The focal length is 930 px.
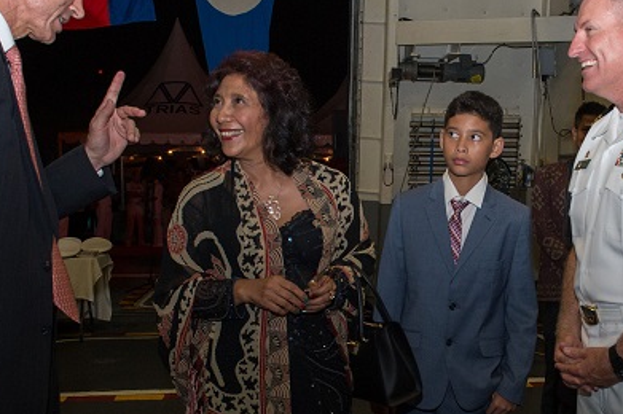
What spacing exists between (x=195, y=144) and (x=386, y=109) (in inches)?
208

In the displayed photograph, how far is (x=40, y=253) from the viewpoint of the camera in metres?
1.87

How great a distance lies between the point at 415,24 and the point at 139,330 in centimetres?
411

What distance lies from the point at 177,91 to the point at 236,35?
4.88 metres

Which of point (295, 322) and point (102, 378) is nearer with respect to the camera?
point (295, 322)

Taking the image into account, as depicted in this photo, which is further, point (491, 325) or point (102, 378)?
point (102, 378)

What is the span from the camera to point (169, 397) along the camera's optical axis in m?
6.83

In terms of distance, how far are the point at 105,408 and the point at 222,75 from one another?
14.5ft

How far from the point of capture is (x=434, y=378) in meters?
2.87

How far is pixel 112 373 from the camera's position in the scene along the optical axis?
7677 millimetres

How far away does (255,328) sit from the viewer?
2481 mm

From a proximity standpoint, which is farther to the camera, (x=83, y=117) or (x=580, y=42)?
(x=83, y=117)

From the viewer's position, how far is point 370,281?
2643 mm

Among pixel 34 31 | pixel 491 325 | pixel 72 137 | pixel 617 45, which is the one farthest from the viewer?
pixel 72 137

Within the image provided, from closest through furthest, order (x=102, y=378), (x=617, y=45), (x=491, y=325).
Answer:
1. (x=617, y=45)
2. (x=491, y=325)
3. (x=102, y=378)

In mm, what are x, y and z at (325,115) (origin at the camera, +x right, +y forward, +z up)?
(249, 14619, 1404)

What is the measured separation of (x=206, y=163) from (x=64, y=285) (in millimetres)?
11044

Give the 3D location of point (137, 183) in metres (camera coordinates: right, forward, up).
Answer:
(-2.72, 15.67, 0.35)

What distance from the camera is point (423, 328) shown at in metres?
2.93

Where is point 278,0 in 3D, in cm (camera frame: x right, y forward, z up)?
(-55, 1739, 371)

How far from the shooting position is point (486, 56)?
9241mm

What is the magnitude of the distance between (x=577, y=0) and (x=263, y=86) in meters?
6.50

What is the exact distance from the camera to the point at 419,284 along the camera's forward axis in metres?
2.95
